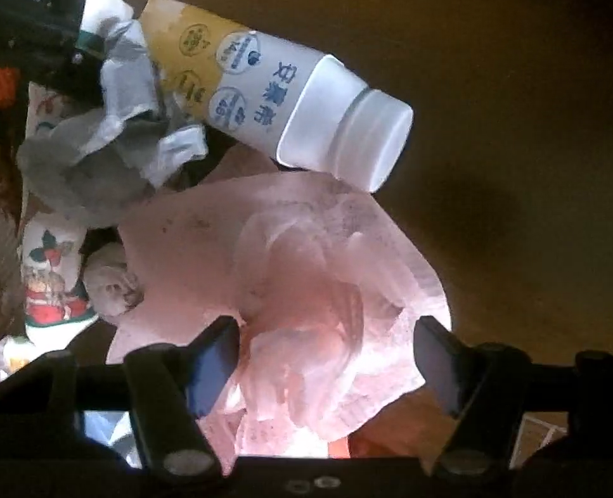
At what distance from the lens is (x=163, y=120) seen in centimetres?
18.5

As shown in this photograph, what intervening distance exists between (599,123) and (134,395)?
0.21m

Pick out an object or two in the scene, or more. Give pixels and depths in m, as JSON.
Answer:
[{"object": "crumpled pink plastic bag", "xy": [301, 267], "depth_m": 0.148}]

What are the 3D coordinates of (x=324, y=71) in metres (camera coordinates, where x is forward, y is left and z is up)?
(0.170, -0.006, 0.067)

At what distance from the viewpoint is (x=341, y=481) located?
5.6cm

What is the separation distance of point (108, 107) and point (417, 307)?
13.4 cm

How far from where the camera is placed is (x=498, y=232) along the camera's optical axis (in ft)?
0.65

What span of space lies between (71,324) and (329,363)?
14.9cm

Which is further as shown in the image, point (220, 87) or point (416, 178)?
point (416, 178)

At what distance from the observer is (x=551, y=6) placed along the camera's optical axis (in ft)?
0.58

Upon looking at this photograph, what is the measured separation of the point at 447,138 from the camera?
201 millimetres

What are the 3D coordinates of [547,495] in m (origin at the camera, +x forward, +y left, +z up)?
(0.048, -0.029, -0.032)

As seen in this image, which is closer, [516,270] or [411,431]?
[516,270]

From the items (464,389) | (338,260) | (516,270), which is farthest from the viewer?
(516,270)

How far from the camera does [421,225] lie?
210mm

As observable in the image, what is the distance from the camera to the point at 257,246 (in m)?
0.15

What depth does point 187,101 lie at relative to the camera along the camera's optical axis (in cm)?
18.7

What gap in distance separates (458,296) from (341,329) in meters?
0.09
